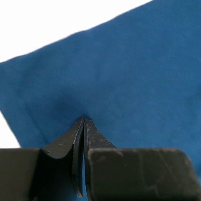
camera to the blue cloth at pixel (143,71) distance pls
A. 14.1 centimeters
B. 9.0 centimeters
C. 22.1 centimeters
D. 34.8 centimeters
A. 14.1 centimeters
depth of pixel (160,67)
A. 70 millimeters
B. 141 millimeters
B. 141 millimeters
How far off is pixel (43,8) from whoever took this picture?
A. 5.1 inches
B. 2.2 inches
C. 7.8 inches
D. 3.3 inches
A. 5.1 inches
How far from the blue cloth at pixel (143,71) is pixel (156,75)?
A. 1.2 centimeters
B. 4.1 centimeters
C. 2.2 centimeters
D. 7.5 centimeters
A. 1.2 centimeters
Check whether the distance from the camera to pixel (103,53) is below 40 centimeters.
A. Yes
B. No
A. Yes
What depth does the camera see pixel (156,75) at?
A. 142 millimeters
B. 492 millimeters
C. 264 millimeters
A. 142 millimeters
